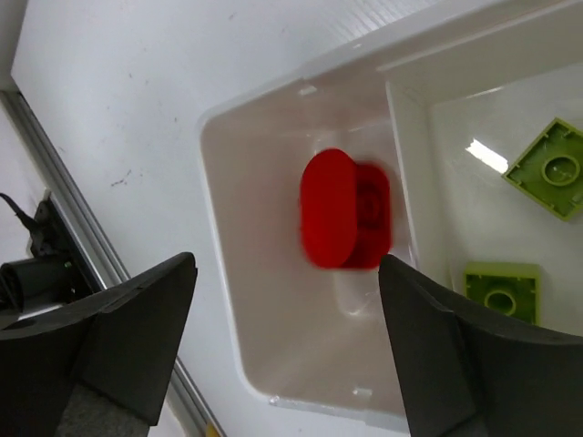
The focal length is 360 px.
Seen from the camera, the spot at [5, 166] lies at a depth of 50 cm.
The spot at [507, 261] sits 18 cm from the camera.
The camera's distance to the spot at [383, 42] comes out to 12 cm.
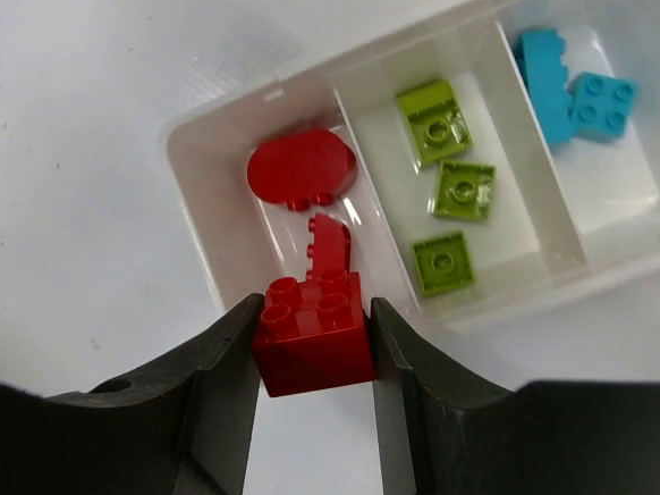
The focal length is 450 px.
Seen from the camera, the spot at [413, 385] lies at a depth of 8 cm.
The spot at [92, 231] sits 32 cm from the camera.
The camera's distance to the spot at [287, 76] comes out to 20 cm.
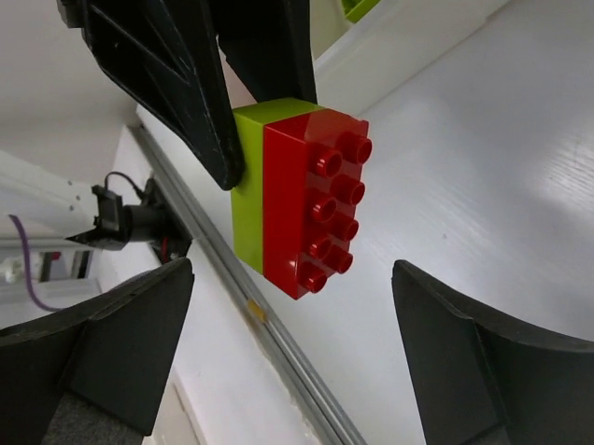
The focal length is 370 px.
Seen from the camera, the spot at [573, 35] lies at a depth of 22 cm.
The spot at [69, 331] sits 8 cm from the camera.
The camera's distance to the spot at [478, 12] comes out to 24 cm.
